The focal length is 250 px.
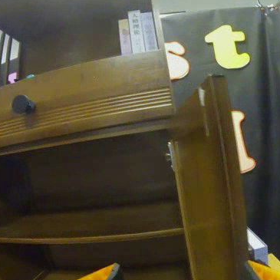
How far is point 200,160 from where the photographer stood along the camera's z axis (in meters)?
0.22

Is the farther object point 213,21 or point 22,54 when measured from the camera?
point 213,21

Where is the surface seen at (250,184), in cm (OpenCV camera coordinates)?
(48.1, 22.0, 98.0)

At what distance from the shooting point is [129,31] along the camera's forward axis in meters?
0.70

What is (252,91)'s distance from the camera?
3.400 feet

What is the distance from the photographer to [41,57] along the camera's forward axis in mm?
861

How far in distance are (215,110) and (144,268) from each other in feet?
2.56

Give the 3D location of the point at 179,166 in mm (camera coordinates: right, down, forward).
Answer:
(62, 48, 383)

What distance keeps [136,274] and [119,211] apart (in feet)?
1.03

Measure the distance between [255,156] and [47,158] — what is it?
2.778ft

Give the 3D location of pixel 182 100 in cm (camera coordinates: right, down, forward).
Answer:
(18.4, -20.3, 106.8)

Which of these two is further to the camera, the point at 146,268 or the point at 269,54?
the point at 269,54

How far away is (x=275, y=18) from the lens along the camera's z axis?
0.94m

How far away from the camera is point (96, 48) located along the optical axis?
0.83 meters

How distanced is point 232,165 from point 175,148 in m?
0.24

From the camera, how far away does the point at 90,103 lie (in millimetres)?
444

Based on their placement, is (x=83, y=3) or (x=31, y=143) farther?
(x=83, y=3)

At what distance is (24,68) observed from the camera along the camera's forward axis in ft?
2.85

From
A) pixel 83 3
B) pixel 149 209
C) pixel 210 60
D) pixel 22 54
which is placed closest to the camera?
pixel 149 209

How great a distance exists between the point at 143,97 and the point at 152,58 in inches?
3.64

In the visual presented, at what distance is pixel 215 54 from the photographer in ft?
3.58

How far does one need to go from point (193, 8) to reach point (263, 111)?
0.78 metres

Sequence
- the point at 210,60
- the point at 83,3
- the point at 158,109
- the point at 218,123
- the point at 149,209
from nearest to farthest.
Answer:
the point at 218,123 < the point at 158,109 < the point at 149,209 < the point at 83,3 < the point at 210,60
